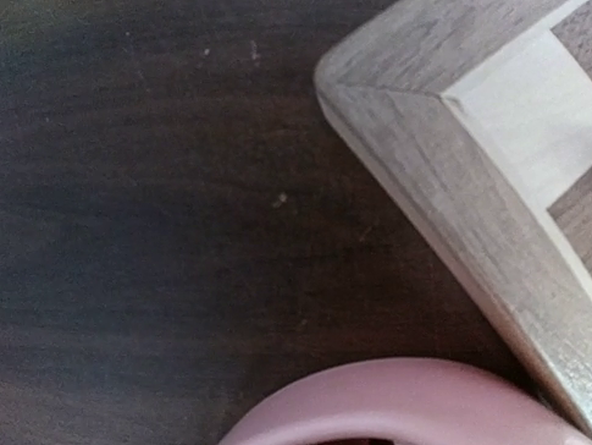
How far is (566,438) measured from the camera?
5.9 cm

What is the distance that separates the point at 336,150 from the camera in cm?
10.7

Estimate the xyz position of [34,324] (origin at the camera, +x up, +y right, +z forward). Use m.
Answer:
(-0.034, -0.092, 0.122)

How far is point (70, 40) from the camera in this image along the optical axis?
121mm

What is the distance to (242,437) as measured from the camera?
0.256 feet

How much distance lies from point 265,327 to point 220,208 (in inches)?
1.35

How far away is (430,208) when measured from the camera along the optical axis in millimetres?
79

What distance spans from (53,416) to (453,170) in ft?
0.497

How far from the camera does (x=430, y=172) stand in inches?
3.11

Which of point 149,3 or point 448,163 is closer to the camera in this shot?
point 448,163

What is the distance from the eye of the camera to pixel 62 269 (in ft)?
0.393

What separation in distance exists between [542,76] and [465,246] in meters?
0.042

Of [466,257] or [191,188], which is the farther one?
[191,188]

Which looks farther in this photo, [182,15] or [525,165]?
[182,15]

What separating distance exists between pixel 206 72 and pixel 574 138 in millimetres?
98

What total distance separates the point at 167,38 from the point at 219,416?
114mm

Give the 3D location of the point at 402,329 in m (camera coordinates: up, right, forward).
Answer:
(-0.028, 0.028, 0.104)

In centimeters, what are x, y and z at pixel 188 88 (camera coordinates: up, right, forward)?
(3.9, -3.2, 11.3)

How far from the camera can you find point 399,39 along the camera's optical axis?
80 mm

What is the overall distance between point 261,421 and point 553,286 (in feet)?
0.227

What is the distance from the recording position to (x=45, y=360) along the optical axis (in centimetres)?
12.1
